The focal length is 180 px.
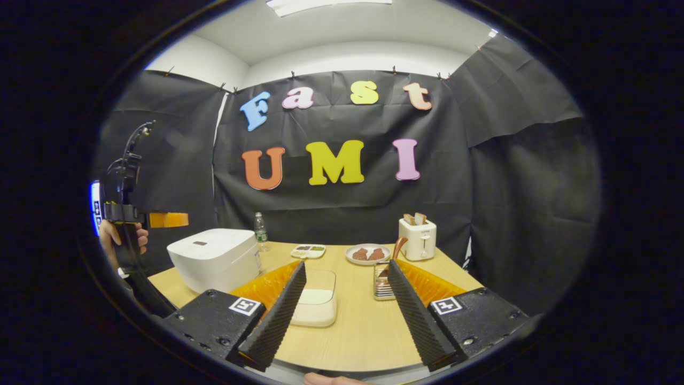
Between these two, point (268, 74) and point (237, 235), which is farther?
point (268, 74)

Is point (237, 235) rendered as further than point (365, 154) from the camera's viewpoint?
No

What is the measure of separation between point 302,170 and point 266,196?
0.998 feet

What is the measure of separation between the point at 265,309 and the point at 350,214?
1.001 metres

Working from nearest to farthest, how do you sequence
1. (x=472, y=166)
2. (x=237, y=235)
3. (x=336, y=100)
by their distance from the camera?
(x=237, y=235), (x=472, y=166), (x=336, y=100)

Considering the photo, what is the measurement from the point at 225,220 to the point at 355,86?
1.411 m

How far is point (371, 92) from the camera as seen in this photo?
3.315 feet

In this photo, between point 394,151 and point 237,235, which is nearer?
point 237,235

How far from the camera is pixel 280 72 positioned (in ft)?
3.329

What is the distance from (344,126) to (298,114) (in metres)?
0.334

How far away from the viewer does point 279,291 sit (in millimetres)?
92

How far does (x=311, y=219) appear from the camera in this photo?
1.074 m

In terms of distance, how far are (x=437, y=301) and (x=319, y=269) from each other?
0.618 meters

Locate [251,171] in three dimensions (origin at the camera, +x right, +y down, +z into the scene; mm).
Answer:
(-590, -177, 981)

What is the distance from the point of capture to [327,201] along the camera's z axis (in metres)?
1.067

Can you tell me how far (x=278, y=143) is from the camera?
1.001 meters

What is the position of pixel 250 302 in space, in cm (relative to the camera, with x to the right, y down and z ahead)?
(-5.0, 6.5, 6.5)

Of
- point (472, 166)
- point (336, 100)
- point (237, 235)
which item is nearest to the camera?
point (237, 235)

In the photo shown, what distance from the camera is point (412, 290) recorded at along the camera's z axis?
9.0cm

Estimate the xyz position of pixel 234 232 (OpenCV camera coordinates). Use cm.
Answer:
(-39.8, 15.1, 51.8)

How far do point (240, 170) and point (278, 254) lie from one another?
25.84 inches

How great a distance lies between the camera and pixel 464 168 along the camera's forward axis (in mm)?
927

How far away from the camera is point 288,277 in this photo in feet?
0.375
